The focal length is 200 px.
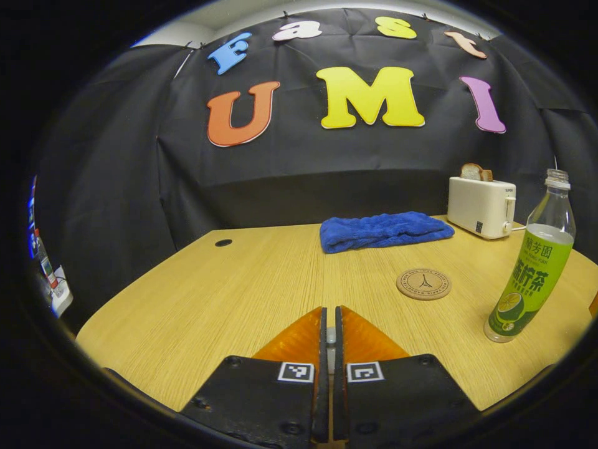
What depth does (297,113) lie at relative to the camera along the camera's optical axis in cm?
53.6

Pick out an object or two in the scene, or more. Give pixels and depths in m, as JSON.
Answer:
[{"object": "white toaster", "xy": [481, 206], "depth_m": 0.302}, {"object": "round coaster", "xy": [423, 284], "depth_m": 0.231}, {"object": "blue towel", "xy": [382, 231], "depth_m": 0.394}]

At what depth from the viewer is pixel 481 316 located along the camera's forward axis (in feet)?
0.435

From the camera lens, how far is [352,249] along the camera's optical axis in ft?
1.332

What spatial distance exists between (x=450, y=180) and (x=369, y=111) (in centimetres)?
33.4

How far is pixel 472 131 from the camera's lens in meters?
0.389

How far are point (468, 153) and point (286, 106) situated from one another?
2.016 feet

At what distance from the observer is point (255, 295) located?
281 mm

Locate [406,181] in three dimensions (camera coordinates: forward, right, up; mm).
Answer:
(510, 311, 146)

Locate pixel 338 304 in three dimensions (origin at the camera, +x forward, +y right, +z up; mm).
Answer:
(237, 49, -118)

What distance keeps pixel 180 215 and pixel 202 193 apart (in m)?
0.171

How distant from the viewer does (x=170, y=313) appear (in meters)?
0.226

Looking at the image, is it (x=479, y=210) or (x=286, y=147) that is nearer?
(x=479, y=210)

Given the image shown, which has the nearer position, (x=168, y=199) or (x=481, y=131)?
(x=481, y=131)

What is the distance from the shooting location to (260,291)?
29.0 centimetres

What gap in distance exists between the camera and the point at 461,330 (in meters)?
0.129

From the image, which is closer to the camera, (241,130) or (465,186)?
(465,186)

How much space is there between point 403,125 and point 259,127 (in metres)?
0.452
